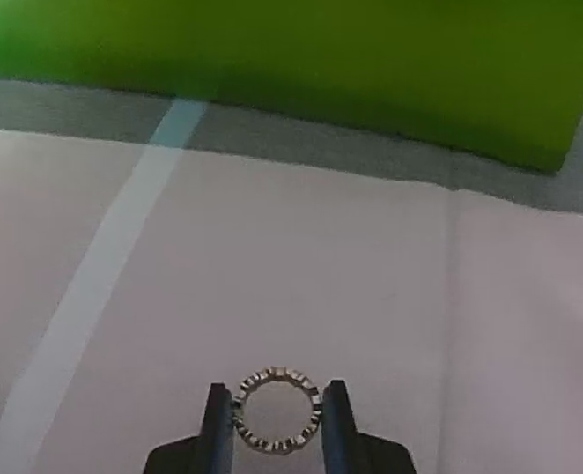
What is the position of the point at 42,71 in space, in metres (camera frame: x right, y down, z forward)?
(-0.115, -0.078, 0.226)

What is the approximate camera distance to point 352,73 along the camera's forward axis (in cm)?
18.4

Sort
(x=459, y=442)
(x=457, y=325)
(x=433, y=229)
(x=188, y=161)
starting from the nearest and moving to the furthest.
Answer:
(x=459, y=442)
(x=457, y=325)
(x=433, y=229)
(x=188, y=161)

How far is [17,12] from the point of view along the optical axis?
0.658 ft

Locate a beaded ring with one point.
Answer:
(277, 409)

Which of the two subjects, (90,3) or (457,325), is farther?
(90,3)

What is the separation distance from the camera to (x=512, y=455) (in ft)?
0.414

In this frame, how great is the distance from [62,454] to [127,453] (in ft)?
0.061

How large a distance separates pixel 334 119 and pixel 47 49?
0.130 metres

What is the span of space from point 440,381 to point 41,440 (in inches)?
4.37

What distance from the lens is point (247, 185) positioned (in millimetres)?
187

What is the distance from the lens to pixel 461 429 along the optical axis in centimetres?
13.2

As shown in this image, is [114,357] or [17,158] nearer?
[114,357]

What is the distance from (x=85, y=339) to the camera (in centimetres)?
15.0

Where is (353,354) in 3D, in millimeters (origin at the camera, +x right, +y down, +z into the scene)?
(17, 32, 147)

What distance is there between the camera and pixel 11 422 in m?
0.132

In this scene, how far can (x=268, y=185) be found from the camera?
0.187 metres

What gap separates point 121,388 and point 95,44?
0.142 metres
